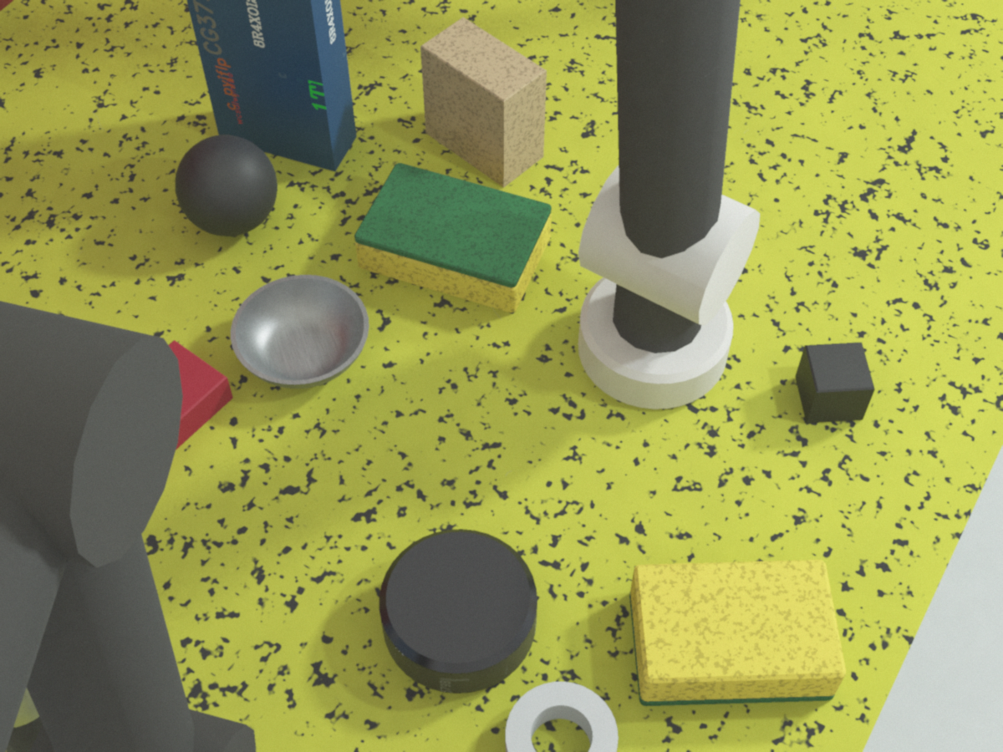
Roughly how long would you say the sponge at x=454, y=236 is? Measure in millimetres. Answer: 116
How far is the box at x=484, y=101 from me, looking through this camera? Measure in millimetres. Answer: 888
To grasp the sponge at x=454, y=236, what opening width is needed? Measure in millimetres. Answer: 78
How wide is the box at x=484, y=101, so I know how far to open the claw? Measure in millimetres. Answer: 102
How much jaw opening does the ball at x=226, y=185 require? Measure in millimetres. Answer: 65
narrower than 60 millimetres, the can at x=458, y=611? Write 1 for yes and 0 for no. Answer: 0
